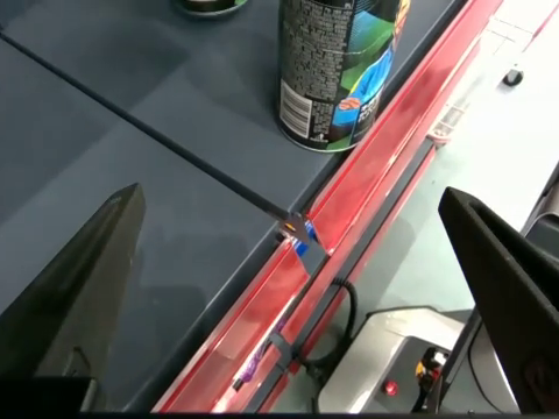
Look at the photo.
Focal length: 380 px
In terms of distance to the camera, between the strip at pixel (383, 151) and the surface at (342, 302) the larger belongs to the surface at (342, 302).
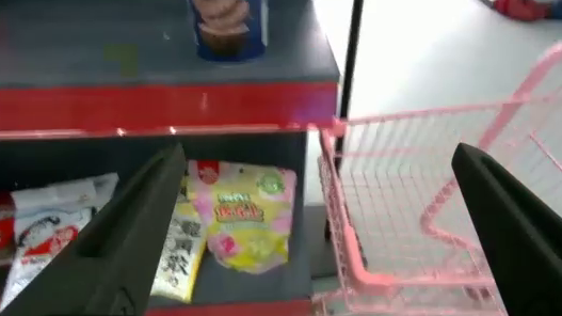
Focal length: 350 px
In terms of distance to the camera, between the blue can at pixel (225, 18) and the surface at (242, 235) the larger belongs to the surface at (242, 235).
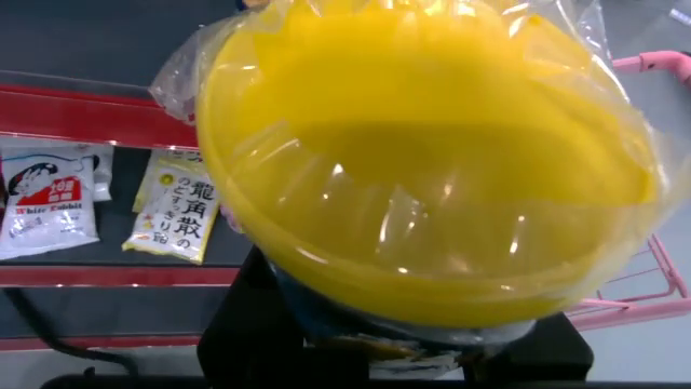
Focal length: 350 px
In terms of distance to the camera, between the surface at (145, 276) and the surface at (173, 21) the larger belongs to the surface at (145, 276).
